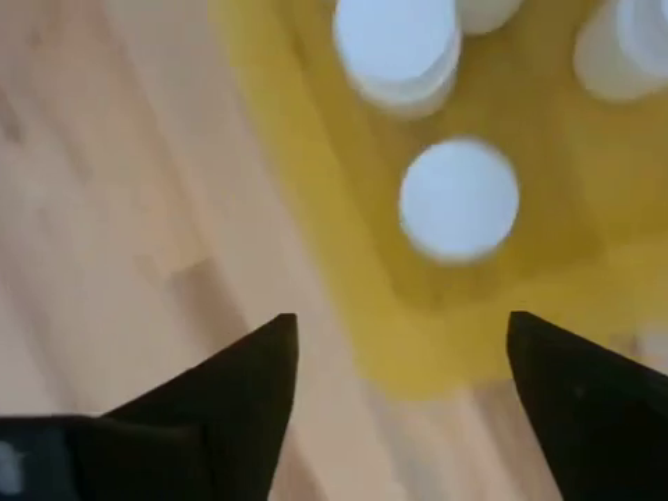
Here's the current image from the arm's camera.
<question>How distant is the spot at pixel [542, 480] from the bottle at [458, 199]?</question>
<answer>165 mm.</answer>
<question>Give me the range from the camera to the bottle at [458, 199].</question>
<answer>133 mm.</answer>
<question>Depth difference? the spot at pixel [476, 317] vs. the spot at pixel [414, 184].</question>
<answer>72 mm.</answer>
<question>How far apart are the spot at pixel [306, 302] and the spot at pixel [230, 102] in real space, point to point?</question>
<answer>104 mm.</answer>
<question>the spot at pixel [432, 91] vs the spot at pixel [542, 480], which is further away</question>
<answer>The spot at pixel [542, 480].</answer>
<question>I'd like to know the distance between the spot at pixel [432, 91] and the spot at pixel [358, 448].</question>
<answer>179 mm.</answer>
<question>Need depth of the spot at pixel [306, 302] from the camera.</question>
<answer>227 mm.</answer>
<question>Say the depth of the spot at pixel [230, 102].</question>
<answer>221 mm.</answer>
